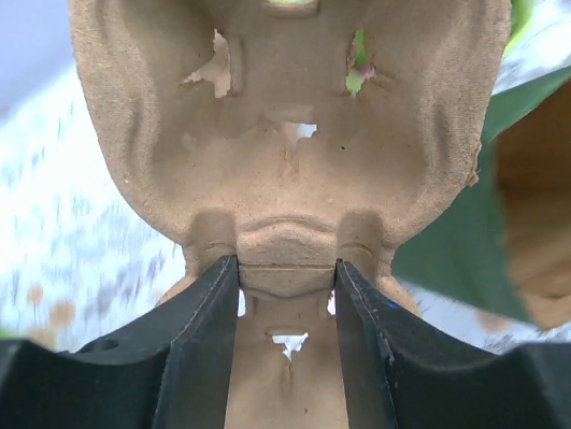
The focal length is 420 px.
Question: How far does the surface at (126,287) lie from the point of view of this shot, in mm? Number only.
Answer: 471

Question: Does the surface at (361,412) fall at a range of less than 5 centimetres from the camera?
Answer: No.

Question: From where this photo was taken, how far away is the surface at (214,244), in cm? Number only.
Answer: 13.7

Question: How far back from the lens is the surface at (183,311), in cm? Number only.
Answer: 9.5

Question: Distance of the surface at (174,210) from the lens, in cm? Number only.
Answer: 12.9

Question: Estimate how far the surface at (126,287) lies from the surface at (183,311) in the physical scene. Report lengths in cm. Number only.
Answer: 41.1

